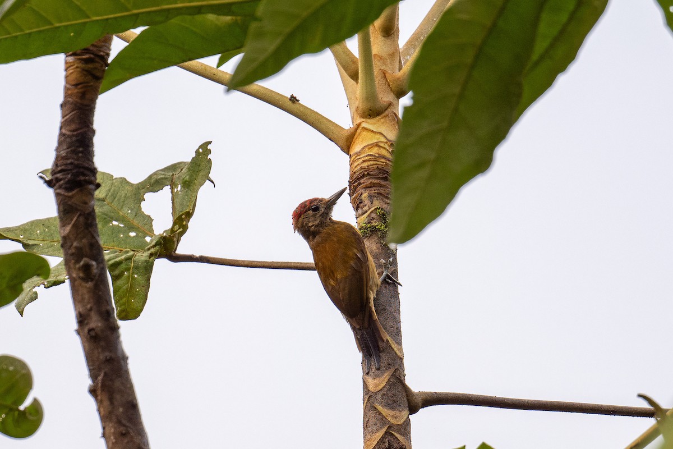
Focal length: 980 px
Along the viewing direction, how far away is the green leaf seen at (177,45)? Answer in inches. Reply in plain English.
That's 32.0 inches.
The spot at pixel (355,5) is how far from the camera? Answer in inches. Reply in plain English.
I'd estimate 29.3 inches.
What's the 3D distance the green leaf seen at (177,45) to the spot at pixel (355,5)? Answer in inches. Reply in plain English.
Straight line: 6.4 inches.
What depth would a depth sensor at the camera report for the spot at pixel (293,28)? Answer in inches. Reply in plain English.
Looks like 28.4 inches.
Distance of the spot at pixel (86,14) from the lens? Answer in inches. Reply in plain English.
31.5 inches.
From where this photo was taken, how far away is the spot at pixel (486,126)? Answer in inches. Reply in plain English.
29.3 inches from the camera.
